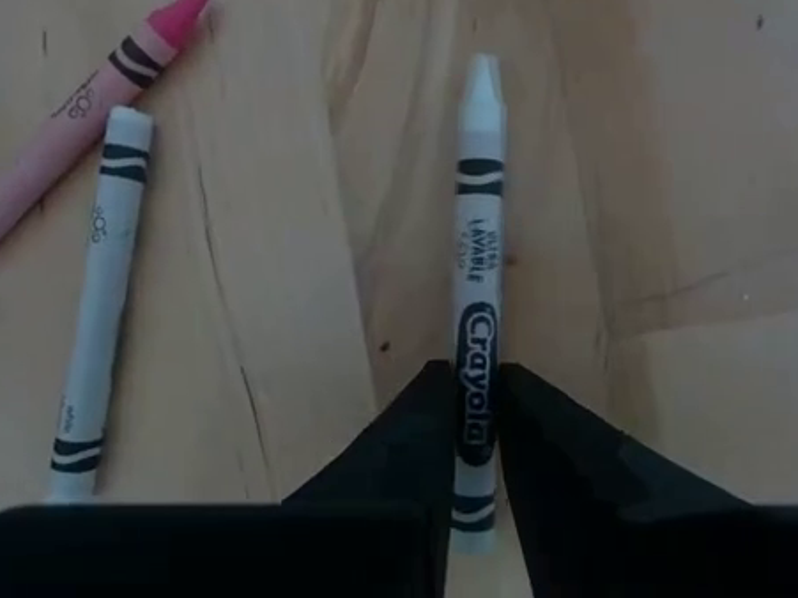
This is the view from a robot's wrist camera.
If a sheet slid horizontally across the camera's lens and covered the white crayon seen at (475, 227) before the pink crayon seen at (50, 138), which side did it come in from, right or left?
right
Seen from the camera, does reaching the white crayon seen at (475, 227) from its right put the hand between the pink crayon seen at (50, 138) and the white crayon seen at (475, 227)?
no
